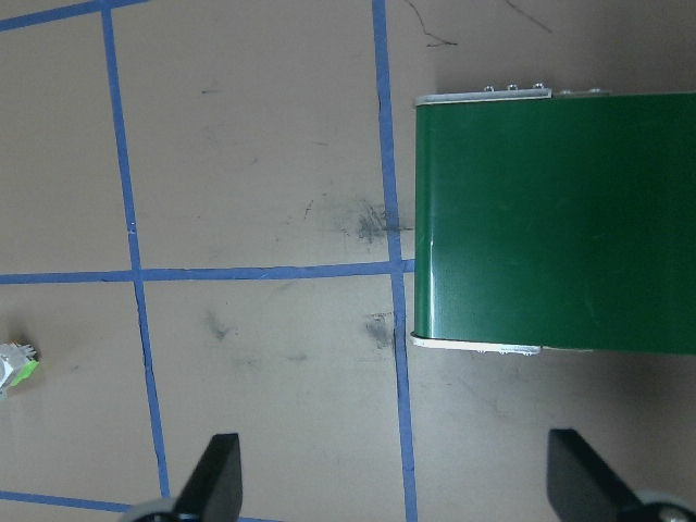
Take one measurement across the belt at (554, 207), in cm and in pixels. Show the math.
Physical size ≈ 15.1 cm
Edge pixels: (554, 96), (554, 347)
Size in the image = 347 - 96 = 251 px
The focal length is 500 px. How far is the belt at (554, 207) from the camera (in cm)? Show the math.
Depth = focal length × physical size / size in the image = 500 × 15.1 / 251 = 30.1 cm
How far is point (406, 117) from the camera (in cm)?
38.7
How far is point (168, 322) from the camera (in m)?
0.47
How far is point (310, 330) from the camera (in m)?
0.43
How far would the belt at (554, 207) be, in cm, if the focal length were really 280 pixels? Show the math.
Depth = focal length × physical size / size in the image = 280 × 15.1 / 251 = 16.8 cm
